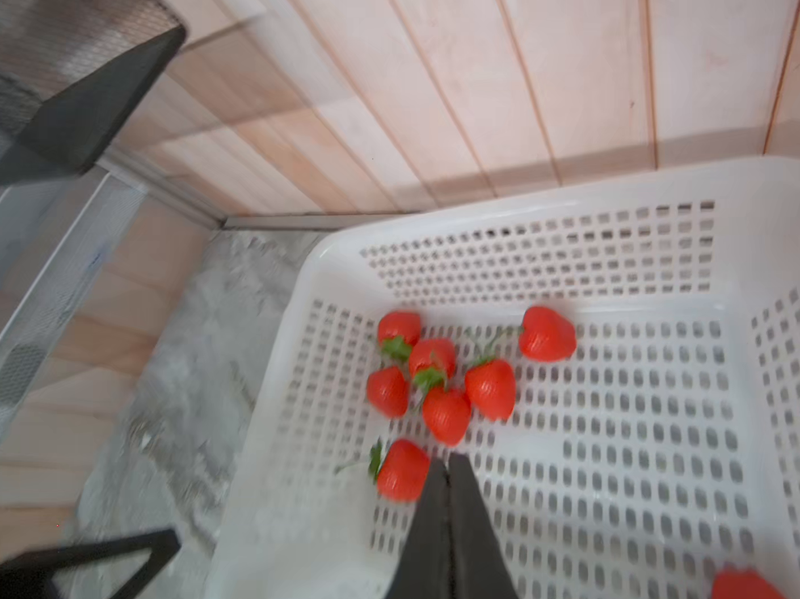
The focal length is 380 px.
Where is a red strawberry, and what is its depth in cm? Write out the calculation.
Location: (389, 388)
Opposite edges: (366, 392), (409, 392)
Apparent span = 409 − 366 = 43 px
Real span ≈ 3.6 cm
Distance from the camera = focal length × real span / apparent span = 380 × 3.6 / 43 = 31.8 cm
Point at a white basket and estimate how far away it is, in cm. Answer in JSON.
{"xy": [748, 426], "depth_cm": 22.4}
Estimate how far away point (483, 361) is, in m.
0.297
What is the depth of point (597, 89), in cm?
26.9
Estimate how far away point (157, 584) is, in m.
0.408
